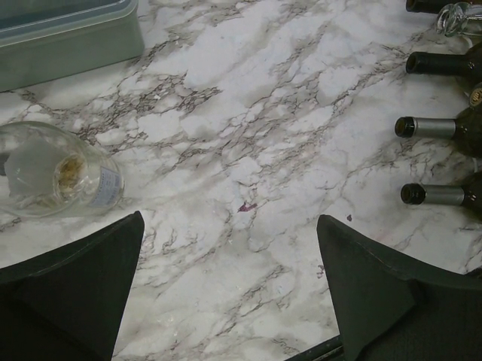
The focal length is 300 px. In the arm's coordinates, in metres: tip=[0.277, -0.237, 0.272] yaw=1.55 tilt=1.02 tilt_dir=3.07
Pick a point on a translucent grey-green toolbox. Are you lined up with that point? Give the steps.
Translucent grey-green toolbox: at (53, 39)
Going straight down, the gripper lands at: (221, 226)
Error right in the picture ~ -0.183 m
Error up in the picture ~ 0.196 m
Picture right, in the arm's axes = (cos(yaw), sin(yaw)) = (cos(1.55), sin(1.55)) = (0.021, 1.000)
Picture up, in the arm's axes = (-sin(yaw), cos(yaw)) = (-1.000, 0.021)
Move = error right * picture right + error up * picture up = -0.183 * (0.021, 1.000) + 0.196 * (-1.000, 0.021) = (-0.200, -0.179) m
Target = tip + move = (0.277, -0.237) + (-0.200, -0.179) = (0.077, -0.416) m
Length of the move = sqrt((-0.200)**2 + (-0.179)**2) = 0.268 m
Lined up (within 0.02 m)? 0.268 >= 0.02, so no
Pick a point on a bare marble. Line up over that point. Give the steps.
Bare marble: at (246, 128)
Going straight down, the gripper lands at: (221, 226)
Error right in the picture ~ 0.034 m
Error up in the picture ~ 0.138 m
Picture right, in the arm's axes = (cos(yaw), sin(yaw)) = (cos(1.55), sin(1.55)) = (0.021, 1.000)
Picture up, in the arm's axes = (-sin(yaw), cos(yaw)) = (-1.000, 0.021)
Move = error right * picture right + error up * picture up = 0.034 * (0.021, 1.000) + 0.138 * (-1.000, 0.021) = (-0.137, 0.037) m
Target = tip + move = (0.277, -0.237) + (-0.137, 0.037) = (0.140, -0.200) m
Length of the move = sqrt((-0.137)**2 + 0.037**2) = 0.142 m
Lined up already (within 0.02 m)? 0.142 >= 0.02, so no
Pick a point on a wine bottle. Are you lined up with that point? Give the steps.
Wine bottle: at (462, 129)
Going straight down, the gripper lands at: (221, 226)
Error right in the picture ~ 0.314 m
Error up in the picture ~ 0.125 m
Picture right, in the arm's axes = (cos(yaw), sin(yaw)) = (cos(1.55), sin(1.55)) = (0.021, 1.000)
Picture up, in the arm's axes = (-sin(yaw), cos(yaw)) = (-1.000, 0.021)
Move = error right * picture right + error up * picture up = 0.314 * (0.021, 1.000) + 0.125 * (-1.000, 0.021) = (-0.118, 0.317) m
Target = tip + move = (0.277, -0.237) + (-0.118, 0.317) = (0.159, 0.080) m
Length of the move = sqrt((-0.118)**2 + 0.317**2) = 0.338 m
Lined up (within 0.02 m)? 0.338 >= 0.02, so no
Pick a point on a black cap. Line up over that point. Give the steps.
Black cap: at (412, 193)
Going straight down, the gripper lands at: (221, 226)
Error right in the picture ~ 0.243 m
Error up in the picture ~ 0.040 m
Picture right, in the arm's axes = (cos(yaw), sin(yaw)) = (cos(1.55), sin(1.55)) = (0.021, 1.000)
Picture up, in the arm's axes = (-sin(yaw), cos(yaw)) = (-1.000, 0.021)
Move = error right * picture right + error up * picture up = 0.243 * (0.021, 1.000) + 0.040 * (-1.000, 0.021) = (-0.035, 0.244) m
Target = tip + move = (0.277, -0.237) + (-0.035, 0.244) = (0.242, 0.007) m
Length of the move = sqrt((-0.035)**2 + 0.244**2) = 0.246 m
Lined up already (within 0.02 m)? 0.246 >= 0.02, so no
